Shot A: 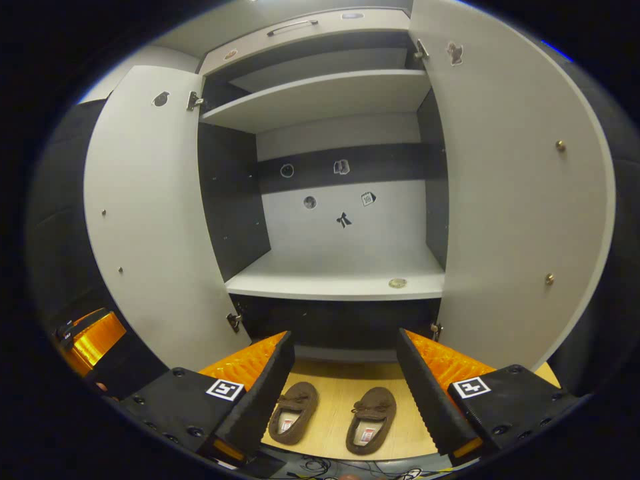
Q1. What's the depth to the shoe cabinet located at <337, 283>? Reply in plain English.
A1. The camera is separated from the shoe cabinet located at <337, 283> by 42.1 cm.

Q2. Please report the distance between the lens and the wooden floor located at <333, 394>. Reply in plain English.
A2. In this image, the depth of the wooden floor located at <333, 394> is roughly 39.7 cm.

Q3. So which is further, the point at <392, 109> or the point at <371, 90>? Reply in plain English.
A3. Of the point at <392, 109> and the point at <371, 90>, the more distant from the viewpoint is the point at <392, 109>.

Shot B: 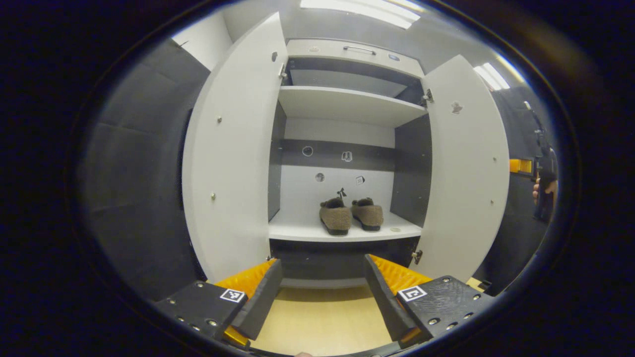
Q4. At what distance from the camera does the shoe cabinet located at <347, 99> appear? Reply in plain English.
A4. The photo places the shoe cabinet located at <347, 99> at a depth of 42.7 cm.

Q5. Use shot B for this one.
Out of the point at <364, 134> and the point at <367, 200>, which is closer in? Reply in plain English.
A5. Looking at the point at <364, 134> and the point at <367, 200>, what sits nearer the lens is the point at <367, 200>.

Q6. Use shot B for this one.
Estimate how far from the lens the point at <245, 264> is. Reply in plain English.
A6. The camera is separated from the point at <245, 264> by 23.1 cm.

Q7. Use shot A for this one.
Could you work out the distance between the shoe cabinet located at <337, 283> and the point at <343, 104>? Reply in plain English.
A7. The vector from the shoe cabinet located at <337, 283> to the point at <343, 104> has a length of 45.4 cm.

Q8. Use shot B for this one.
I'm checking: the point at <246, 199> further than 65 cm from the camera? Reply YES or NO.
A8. NO

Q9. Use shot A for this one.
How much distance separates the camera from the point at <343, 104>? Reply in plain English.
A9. Along the camera's viewing axis, the point at <343, 104> is 39.4 cm out.

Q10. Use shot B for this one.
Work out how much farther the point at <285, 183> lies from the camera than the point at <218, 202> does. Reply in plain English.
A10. The extra depth of the point at <285, 183> over the point at <218, 202> is 46.1 cm.

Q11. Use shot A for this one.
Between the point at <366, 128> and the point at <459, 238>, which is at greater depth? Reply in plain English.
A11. Given the point at <366, 128> and the point at <459, 238>, the farther one from the lens is the point at <366, 128>.

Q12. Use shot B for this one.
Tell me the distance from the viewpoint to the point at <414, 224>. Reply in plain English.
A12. The point at <414, 224> sits 47.2 cm from the camera.

